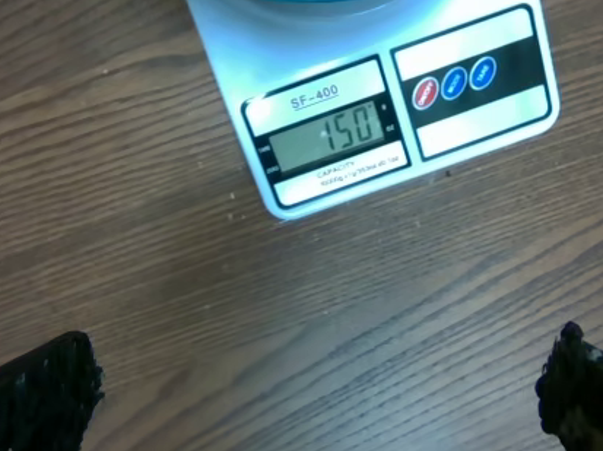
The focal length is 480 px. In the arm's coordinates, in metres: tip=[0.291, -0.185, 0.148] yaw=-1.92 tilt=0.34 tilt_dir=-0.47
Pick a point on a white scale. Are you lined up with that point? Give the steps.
White scale: pixel (381, 86)
Going straight down, the gripper lands at: (315, 220)
Gap right in the image ≈ 0.030 m
Gap up in the image ≈ 0.067 m
Image right, in the arm's axes = (cos(yaw), sin(yaw)) = (cos(-1.92), sin(-1.92)) = (-0.342, -0.940)
Image up, in the arm's axes = (-sin(yaw), cos(yaw)) = (0.940, -0.342)
Move = gap right · image right + gap up · image up = 0.030 · (-0.342, -0.940) + 0.067 · (0.940, -0.342) = (0.053, -0.051) m
New position = tip + move = (0.291, -0.185) + (0.053, -0.051) = (0.344, -0.236) m
Distance to move = √(0.053² + (-0.051)²) = 0.074 m
Lined up (within 0.02 m)? 0.074 ≥ 0.02, so no
